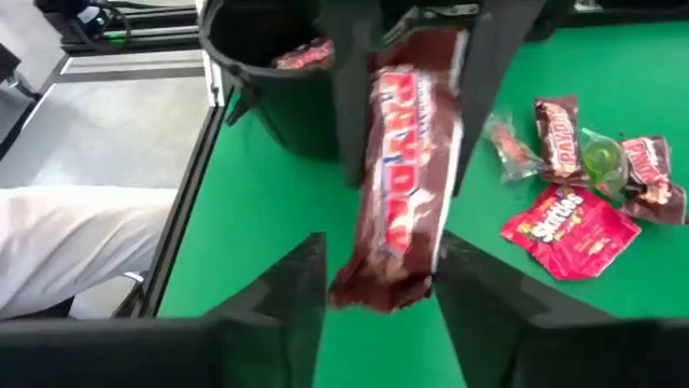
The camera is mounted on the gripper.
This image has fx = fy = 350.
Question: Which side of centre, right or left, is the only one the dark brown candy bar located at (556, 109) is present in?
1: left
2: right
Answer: 2

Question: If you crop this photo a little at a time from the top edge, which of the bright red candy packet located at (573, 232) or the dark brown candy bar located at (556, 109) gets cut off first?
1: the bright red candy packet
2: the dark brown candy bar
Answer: 2

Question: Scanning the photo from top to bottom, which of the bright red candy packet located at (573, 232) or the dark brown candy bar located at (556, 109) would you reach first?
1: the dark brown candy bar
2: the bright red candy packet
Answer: 1

